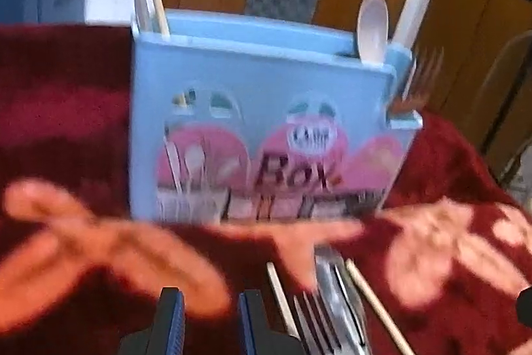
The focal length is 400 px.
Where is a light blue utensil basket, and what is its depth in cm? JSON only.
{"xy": [258, 118], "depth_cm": 21.0}
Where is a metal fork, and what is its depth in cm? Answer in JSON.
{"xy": [418, 89], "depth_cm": 20.0}
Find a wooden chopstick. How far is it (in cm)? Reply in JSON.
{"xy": [407, 352], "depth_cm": 18.9}
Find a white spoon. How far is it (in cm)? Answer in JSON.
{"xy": [371, 36], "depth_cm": 24.8}
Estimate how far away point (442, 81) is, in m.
1.02
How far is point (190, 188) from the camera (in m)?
0.23
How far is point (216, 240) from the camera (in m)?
0.23
